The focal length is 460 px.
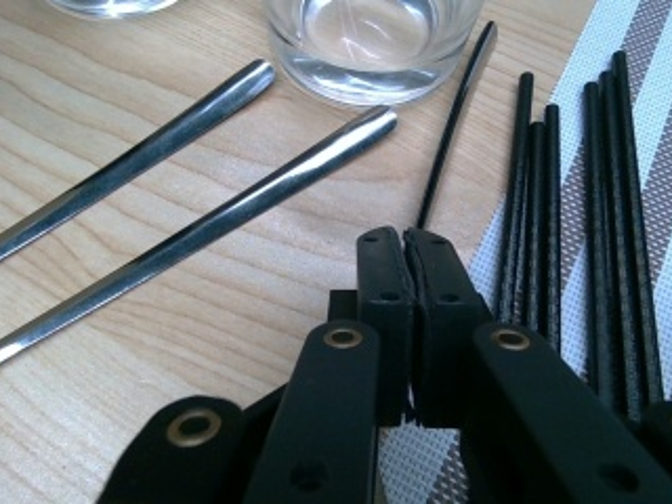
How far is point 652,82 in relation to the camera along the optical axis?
0.489 feet

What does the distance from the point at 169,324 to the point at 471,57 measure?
0.411 feet

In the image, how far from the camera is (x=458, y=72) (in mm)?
150

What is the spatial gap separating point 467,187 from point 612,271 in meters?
0.046

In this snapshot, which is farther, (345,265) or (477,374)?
(345,265)

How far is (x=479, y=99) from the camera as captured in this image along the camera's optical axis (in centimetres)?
14.5

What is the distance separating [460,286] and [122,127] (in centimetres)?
11.3

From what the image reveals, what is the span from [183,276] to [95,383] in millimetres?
32

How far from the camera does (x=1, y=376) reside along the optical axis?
113 millimetres

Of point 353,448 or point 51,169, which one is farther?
point 51,169

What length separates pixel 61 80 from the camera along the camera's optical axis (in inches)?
5.71

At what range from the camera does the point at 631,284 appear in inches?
4.68

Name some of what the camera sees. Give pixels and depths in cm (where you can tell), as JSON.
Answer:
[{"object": "thin black chopstick", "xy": [456, 116], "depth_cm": 14.1}, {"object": "clear glass", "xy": [370, 40]}]

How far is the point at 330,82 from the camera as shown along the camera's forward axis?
5.45 inches

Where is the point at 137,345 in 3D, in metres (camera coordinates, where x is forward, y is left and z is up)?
(0.116, 0.049, -0.023)

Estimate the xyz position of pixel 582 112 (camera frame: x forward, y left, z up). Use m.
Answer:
(0.143, -0.080, 0.045)

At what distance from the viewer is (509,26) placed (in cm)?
15.7

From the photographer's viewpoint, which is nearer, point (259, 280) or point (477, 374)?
point (477, 374)
